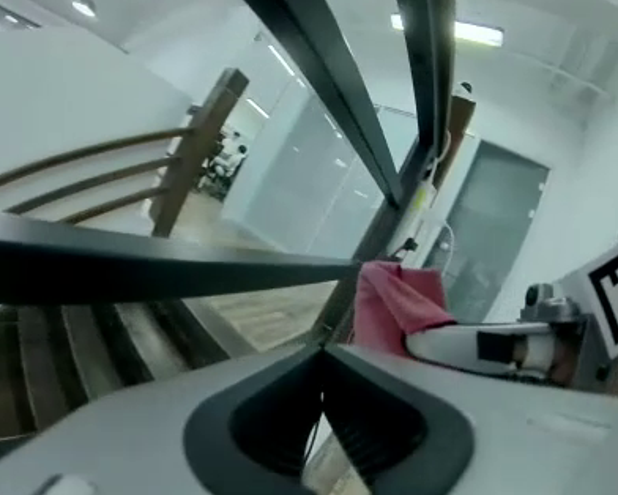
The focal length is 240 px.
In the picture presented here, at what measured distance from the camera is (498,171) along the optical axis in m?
1.966

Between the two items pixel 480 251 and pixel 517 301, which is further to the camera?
pixel 480 251

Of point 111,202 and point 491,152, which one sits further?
point 491,152

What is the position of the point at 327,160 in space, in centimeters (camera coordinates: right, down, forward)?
(21.9, -108.5, 282.1)

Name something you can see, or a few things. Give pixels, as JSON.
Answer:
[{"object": "cloth", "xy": [396, 303]}]

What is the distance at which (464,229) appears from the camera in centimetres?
214.1

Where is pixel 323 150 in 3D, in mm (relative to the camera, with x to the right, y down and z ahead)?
(182, -1227, 2857)

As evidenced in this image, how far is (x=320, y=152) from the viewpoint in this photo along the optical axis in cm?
287.4

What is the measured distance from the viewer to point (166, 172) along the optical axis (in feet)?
4.300

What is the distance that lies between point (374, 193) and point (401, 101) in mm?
1187

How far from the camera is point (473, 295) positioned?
6.763 ft

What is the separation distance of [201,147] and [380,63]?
2.678 meters

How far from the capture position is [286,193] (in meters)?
3.039

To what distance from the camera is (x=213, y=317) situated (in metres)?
1.025

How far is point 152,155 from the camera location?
117.2 cm

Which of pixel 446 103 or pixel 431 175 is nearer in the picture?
pixel 446 103

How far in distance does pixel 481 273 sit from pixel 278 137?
2.966 metres

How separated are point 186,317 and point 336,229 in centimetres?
196.2
